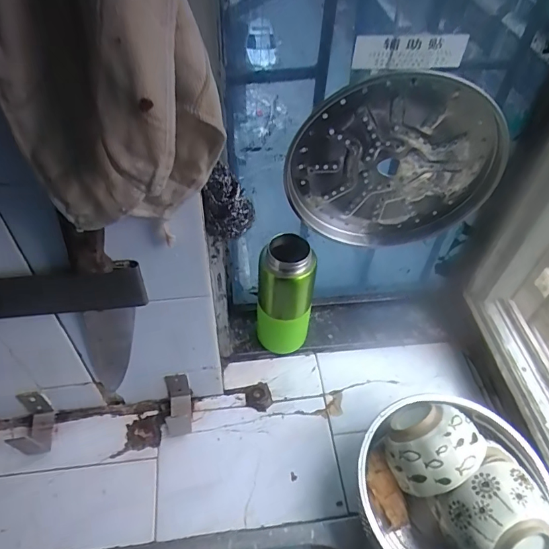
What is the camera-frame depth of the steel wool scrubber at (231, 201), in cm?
38.7
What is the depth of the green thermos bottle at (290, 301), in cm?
62.2
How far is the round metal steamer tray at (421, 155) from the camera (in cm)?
52.2
